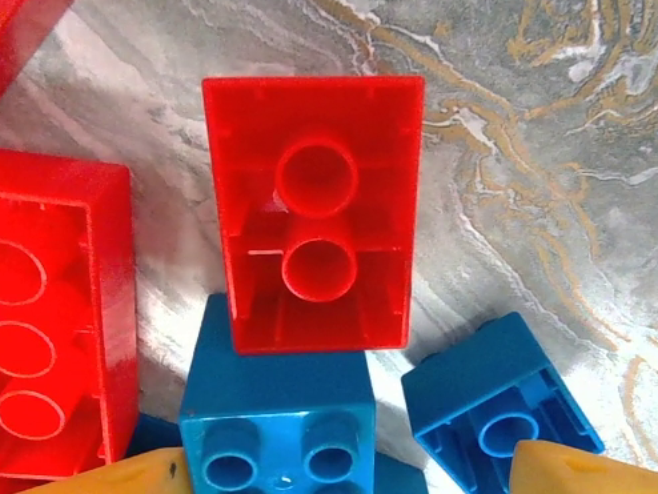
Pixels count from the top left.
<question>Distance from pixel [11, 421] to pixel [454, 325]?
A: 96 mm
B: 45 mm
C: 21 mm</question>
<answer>A: 96 mm</answer>
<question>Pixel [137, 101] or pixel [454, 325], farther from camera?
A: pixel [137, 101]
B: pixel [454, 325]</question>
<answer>B: pixel [454, 325]</answer>
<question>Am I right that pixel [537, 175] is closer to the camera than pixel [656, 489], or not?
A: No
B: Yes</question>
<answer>A: No</answer>
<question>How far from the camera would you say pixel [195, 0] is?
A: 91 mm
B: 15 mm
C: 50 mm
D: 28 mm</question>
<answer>A: 91 mm</answer>
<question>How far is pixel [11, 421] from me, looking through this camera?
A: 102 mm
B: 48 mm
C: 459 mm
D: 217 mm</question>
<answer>A: 102 mm</answer>
